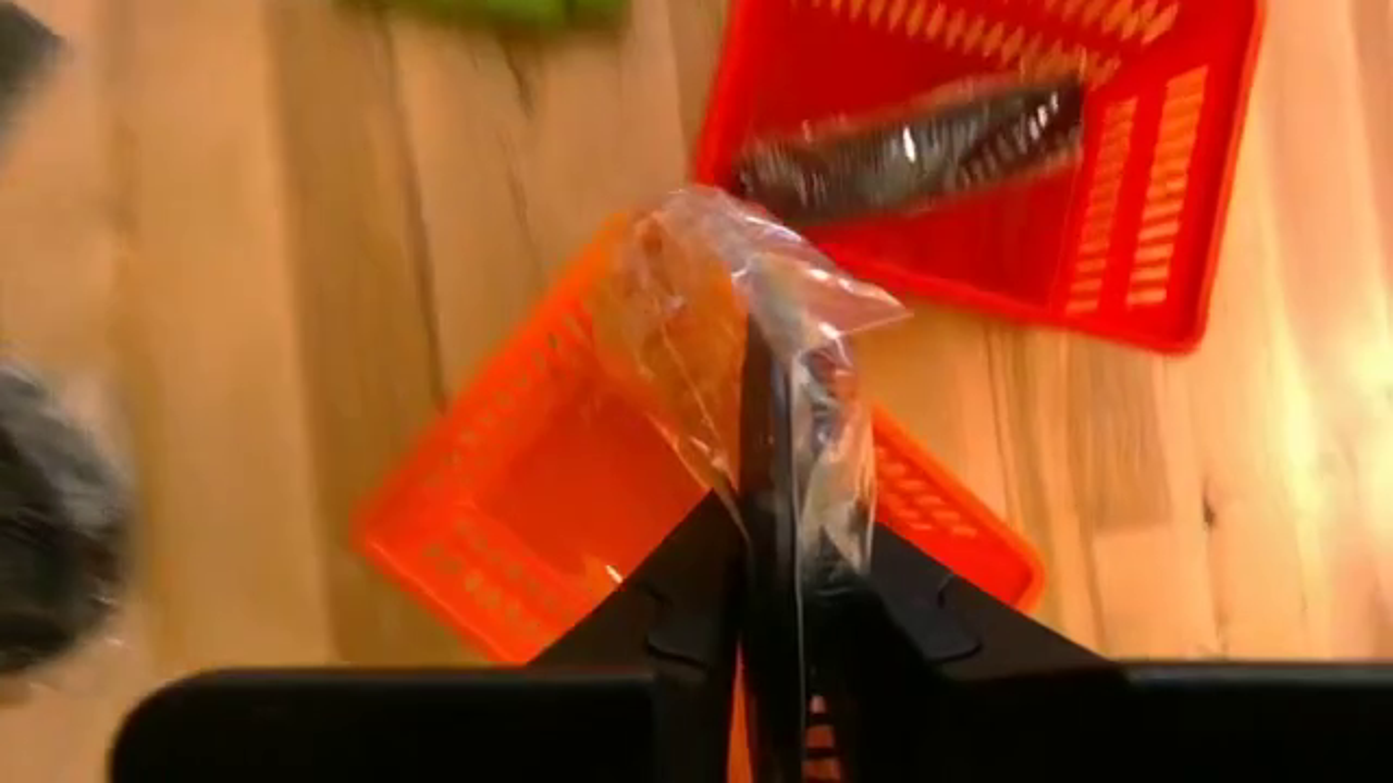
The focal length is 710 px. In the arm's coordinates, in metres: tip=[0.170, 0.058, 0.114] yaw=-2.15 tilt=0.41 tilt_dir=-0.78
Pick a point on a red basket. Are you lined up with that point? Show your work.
Red basket: at (1176, 196)
Spot straight below the gripper: (711, 465)
Gap right in the picture ≈ 0.132 m
Gap up in the picture ≈ 0.080 m
Picture right, in the arm's axes = (cos(yaw), sin(yaw)) = (cos(-2.15), sin(-2.15)) = (-0.547, -0.837)
Picture up, in the arm's axes = (-sin(yaw), cos(yaw)) = (0.837, -0.547)
Move = gap right × picture right + gap up × picture up = 0.132 × (-0.547, -0.837) + 0.080 × (0.837, -0.547) = (-0.005, -0.154) m
New position = tip + move = (0.170, 0.058) + (-0.005, -0.154) = (0.165, -0.096) m
Distance to move = √((-0.005)² + (-0.154)²) = 0.154 m
Lined up (within 0.02 m)? 0.154 ≥ 0.02, so no
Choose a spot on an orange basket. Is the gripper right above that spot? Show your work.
Orange basket: at (471, 514)
Spot straight below the gripper: (711, 465)
Gap right in the picture ≈ -0.073 m
Gap up in the picture ≈ -0.014 m
Picture right, in the arm's axes = (cos(yaw), sin(yaw)) = (cos(-2.15), sin(-2.15)) = (-0.547, -0.837)
Picture up, in the arm's axes = (-sin(yaw), cos(yaw)) = (0.837, -0.547)
Move = gap right × picture right + gap up × picture up = -0.073 × (-0.547, -0.837) + (-0.014) × (0.837, -0.547) = (0.028, 0.069) m
New position = tip + move = (0.170, 0.058) + (0.028, 0.069) = (0.198, 0.127) m
Distance to move = √(0.028² + 0.069²) = 0.074 m
Lined up (within 0.02 m)? 0.074 ≥ 0.02, so no
